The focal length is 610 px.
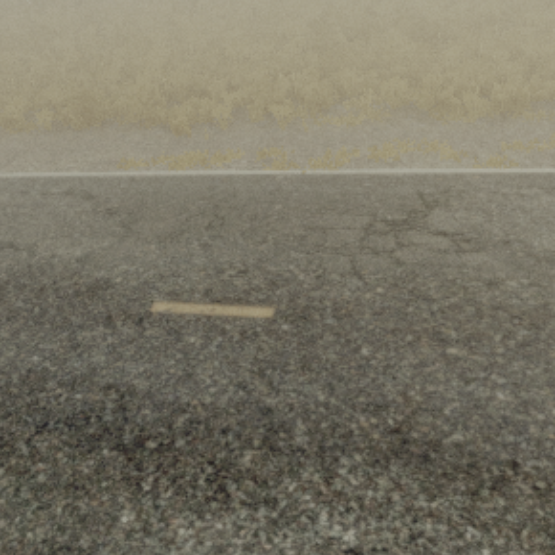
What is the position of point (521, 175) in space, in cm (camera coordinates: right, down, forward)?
(351, -143, 896)

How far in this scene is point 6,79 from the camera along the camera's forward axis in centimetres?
1615

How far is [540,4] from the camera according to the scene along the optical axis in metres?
14.9

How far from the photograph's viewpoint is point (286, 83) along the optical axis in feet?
43.3

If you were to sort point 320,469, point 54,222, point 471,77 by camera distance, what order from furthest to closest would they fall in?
point 471,77 → point 54,222 → point 320,469

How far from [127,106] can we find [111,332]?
25.4 feet

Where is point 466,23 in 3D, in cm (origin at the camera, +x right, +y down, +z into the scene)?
(427, -564, 1443)

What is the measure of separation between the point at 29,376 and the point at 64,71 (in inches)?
458

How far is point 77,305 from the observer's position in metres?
7.59

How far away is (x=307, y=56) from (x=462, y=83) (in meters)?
4.02

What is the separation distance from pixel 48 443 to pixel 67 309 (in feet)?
6.88

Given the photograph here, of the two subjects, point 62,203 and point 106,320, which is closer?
point 106,320

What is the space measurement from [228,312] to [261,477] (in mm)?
2313

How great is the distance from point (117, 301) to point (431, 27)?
10690 millimetres

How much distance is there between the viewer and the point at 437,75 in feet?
39.6

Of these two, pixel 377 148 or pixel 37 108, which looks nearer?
pixel 377 148

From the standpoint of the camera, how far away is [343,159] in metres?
10.3

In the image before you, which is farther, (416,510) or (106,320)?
(106,320)

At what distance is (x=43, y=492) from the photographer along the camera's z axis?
5.42 meters

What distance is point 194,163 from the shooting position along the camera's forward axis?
430 inches

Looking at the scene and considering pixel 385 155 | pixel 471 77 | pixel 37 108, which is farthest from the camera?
pixel 37 108

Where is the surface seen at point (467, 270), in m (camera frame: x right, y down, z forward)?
(2.22, -0.04, 7.15)

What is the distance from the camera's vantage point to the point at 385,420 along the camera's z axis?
553 centimetres
